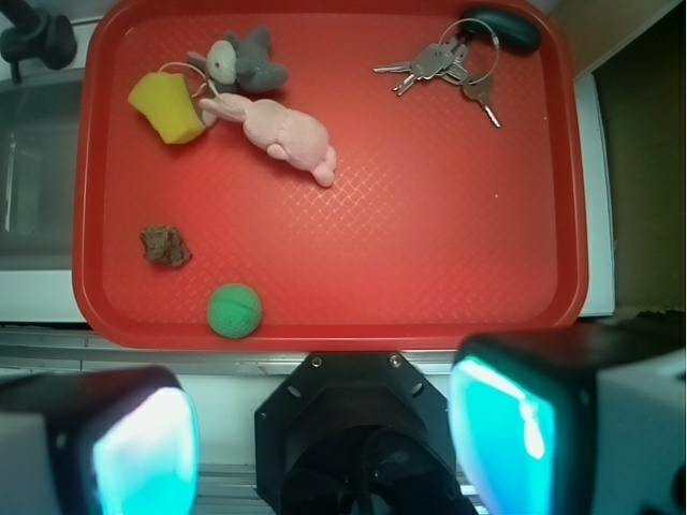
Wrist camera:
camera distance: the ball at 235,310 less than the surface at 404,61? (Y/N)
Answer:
Y
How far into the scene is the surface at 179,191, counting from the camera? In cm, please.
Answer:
27.9 centimetres
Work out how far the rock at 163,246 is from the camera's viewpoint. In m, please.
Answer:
0.245 metres
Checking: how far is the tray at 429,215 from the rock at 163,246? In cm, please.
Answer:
20.0 centimetres
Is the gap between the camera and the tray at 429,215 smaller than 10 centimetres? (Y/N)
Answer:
N
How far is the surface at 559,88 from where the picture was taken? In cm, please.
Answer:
27.8 centimetres
